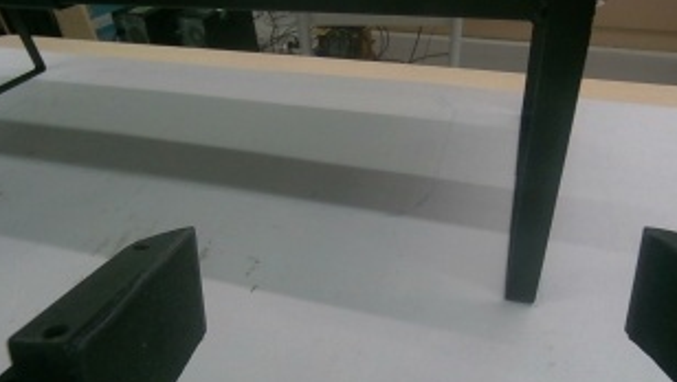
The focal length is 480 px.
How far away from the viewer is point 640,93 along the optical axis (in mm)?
373

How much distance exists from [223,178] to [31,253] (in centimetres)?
10.4

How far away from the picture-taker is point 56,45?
1.729 ft

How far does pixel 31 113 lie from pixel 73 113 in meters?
0.033

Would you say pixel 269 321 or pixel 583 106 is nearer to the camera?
pixel 269 321

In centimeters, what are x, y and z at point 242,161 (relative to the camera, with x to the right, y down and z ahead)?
(-6.0, -1.8, 30.9)

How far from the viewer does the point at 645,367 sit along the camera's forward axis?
170mm

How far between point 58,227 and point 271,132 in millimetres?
141

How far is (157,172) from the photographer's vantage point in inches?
11.93

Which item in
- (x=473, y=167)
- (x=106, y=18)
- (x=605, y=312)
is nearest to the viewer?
(x=605, y=312)

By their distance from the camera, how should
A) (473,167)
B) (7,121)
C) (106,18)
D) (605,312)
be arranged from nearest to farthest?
(605,312), (473,167), (7,121), (106,18)

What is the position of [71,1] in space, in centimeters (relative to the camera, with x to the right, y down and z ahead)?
(-10.2, -7.3, 19.4)

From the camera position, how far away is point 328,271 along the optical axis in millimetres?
223

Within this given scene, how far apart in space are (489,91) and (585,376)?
0.843 feet

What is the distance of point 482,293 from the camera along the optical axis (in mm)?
206

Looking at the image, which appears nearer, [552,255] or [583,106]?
[552,255]

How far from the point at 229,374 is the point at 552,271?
0.485 ft

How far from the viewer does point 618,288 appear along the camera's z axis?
0.203 metres

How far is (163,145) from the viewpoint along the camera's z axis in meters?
0.330

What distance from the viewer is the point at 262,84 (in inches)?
16.11

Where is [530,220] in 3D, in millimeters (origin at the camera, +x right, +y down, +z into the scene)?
(71, 11, 171)

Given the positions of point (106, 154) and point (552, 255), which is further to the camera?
point (106, 154)

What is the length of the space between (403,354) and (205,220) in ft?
0.435
